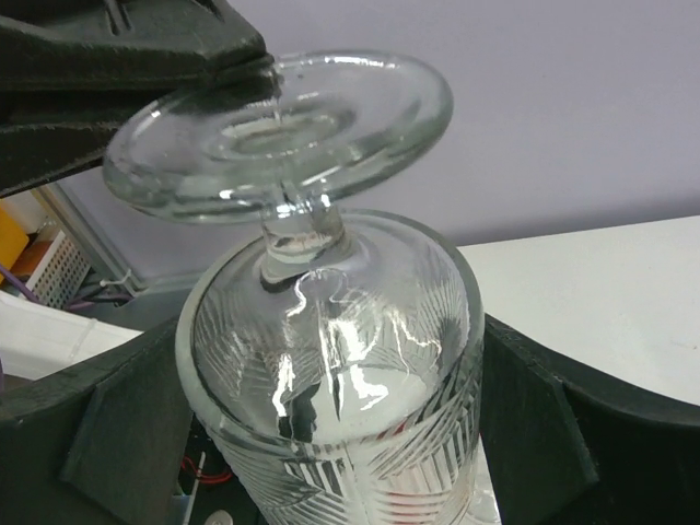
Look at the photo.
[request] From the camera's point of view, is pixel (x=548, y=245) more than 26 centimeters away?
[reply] yes
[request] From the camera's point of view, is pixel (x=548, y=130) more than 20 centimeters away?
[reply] yes
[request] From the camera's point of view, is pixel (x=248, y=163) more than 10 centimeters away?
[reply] no
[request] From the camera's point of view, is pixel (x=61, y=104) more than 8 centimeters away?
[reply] yes
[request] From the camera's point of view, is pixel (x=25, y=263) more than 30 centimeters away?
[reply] yes
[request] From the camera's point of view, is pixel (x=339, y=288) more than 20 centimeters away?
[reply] no
